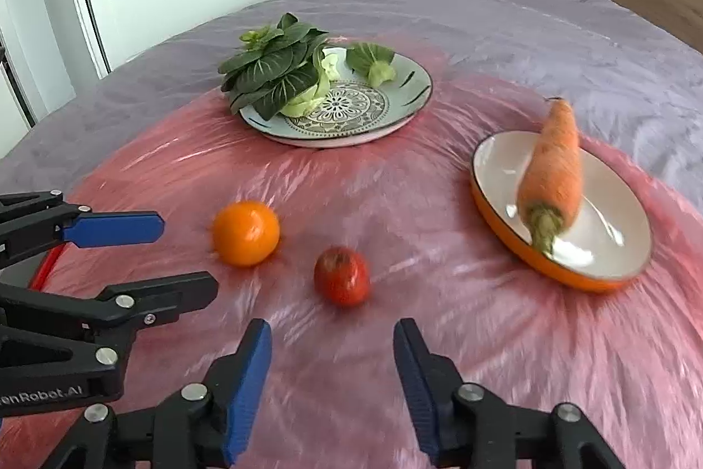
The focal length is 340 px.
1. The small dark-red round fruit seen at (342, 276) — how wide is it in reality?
3.0 centimeters
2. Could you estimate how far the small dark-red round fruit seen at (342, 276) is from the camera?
17.4 centimeters
